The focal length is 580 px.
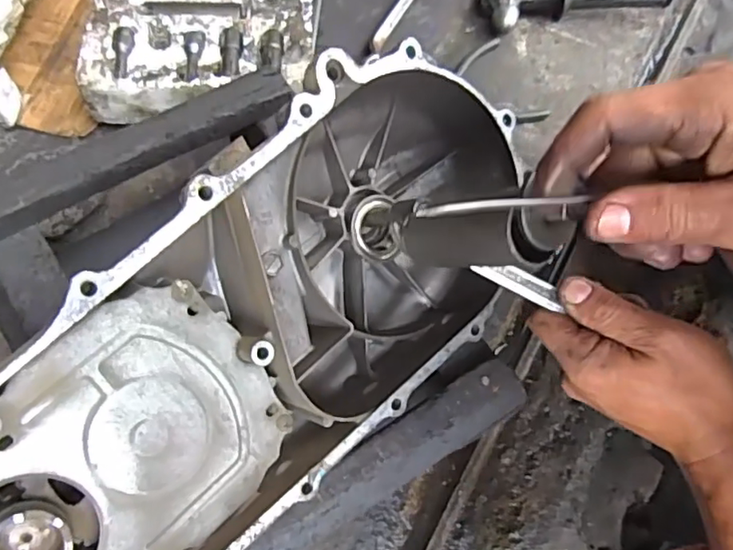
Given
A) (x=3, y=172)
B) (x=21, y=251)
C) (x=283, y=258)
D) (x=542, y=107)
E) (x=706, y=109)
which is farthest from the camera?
(x=542, y=107)

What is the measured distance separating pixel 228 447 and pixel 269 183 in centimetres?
13.8

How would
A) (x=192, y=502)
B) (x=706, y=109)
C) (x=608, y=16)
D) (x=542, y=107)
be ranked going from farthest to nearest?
(x=608, y=16) > (x=542, y=107) > (x=192, y=502) > (x=706, y=109)

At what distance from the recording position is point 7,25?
53.5cm

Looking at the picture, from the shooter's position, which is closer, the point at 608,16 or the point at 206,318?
the point at 206,318

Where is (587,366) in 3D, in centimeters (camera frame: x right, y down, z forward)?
(12.5, 5.5, 34.5)

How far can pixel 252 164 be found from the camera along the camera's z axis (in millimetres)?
278

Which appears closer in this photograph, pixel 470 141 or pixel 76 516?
pixel 76 516

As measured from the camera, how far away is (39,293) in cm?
35.9

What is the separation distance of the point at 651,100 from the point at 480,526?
1.168 ft

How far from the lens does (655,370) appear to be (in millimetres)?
329

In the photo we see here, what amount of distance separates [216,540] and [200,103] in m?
0.296

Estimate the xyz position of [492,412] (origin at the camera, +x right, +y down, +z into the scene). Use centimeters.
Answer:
(7.4, 8.4, 35.2)

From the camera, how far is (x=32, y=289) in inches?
14.15

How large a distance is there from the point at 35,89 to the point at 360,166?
0.400 meters

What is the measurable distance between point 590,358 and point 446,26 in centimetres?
47.5

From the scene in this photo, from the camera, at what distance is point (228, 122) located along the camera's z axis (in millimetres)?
427

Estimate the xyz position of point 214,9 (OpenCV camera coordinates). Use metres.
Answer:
(-0.154, -0.260, 0.593)

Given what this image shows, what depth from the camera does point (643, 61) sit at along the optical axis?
70.6 centimetres

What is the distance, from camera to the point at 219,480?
283 millimetres

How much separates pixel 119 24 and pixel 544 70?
17.49 inches

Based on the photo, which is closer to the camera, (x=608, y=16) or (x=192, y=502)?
(x=192, y=502)

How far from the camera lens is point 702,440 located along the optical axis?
0.329 meters
